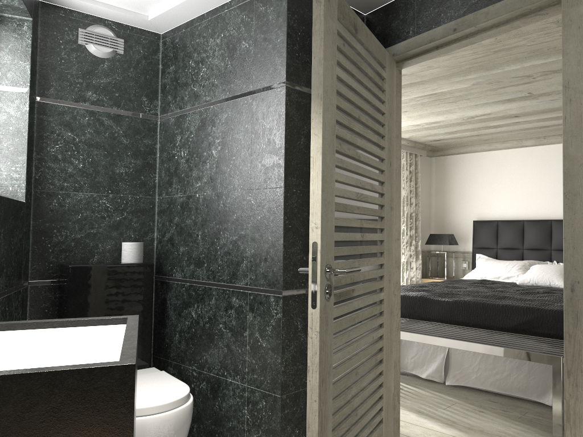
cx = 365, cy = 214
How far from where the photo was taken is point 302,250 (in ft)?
9.01

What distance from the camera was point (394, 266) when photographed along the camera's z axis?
2.99m

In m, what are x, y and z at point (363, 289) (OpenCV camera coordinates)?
(-0.01, 0.37, 2.47)

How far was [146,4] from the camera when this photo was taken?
3.17 meters

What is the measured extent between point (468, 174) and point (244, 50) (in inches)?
215

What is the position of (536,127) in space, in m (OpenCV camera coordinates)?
(2.18, -1.12, 6.38)

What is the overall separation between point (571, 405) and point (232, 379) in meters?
1.82

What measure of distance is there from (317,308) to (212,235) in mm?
1328

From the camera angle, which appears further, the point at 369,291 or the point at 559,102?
the point at 559,102

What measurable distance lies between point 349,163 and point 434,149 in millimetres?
6005

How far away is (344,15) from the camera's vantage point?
2249 mm

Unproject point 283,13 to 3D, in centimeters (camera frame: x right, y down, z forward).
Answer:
(-45, -109, 271)

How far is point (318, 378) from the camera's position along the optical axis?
1972mm

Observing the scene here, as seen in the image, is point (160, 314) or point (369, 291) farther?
point (160, 314)

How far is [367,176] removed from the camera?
8.34 ft

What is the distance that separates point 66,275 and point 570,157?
2.83m

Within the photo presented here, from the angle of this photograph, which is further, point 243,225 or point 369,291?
point 243,225

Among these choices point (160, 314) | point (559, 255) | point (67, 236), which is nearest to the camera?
point (67, 236)

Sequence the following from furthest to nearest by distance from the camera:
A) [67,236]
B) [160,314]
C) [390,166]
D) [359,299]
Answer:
[160,314] → [67,236] → [390,166] → [359,299]

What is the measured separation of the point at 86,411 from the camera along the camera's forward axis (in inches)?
46.3

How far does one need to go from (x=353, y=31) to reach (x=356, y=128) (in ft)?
1.50

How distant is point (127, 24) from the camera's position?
11.2 ft

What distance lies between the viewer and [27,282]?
2.96m
